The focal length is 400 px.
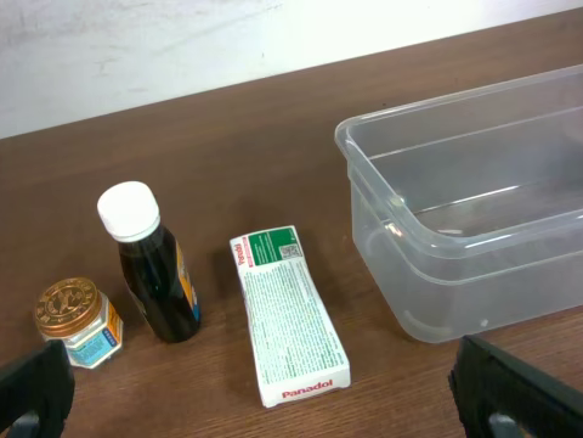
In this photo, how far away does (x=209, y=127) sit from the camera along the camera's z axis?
19.75 inches

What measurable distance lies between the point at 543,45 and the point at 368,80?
26.8cm

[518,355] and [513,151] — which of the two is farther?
[513,151]

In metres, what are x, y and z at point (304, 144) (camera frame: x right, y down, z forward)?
(0.014, -0.084, 0.448)

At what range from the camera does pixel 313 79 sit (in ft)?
1.90

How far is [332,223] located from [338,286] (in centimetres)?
6.9

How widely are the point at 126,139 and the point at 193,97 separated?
0.418 ft

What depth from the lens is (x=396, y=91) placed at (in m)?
0.52

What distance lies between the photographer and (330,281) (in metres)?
0.30

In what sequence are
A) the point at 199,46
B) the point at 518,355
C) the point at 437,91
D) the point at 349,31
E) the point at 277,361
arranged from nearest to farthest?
the point at 277,361, the point at 518,355, the point at 437,91, the point at 199,46, the point at 349,31

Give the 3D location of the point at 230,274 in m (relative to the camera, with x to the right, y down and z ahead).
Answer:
(-0.049, 0.044, 0.309)

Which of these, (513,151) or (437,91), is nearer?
(513,151)

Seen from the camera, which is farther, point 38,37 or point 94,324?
point 38,37

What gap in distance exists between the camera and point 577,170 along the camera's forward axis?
0.36m

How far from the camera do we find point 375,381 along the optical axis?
23.8 cm

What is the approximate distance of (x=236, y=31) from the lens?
555 millimetres

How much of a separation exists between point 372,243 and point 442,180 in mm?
96

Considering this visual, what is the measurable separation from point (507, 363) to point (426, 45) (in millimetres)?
657

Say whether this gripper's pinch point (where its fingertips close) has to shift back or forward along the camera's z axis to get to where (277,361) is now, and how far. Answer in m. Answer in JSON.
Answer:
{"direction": "forward", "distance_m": 0.128}

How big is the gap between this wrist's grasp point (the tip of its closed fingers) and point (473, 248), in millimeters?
135

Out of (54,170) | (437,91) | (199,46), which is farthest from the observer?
(199,46)

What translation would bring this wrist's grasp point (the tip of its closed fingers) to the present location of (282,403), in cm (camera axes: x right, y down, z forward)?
(0.2, 7.4, 13.6)

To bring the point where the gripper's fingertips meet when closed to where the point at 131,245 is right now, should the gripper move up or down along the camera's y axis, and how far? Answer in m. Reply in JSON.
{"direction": "up", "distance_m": 0.020}

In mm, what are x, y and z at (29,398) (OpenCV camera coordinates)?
(-52, 36, 75)

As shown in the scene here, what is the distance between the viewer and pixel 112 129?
52.4 cm

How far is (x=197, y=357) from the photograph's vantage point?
0.26 metres

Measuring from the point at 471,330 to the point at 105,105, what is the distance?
549 mm
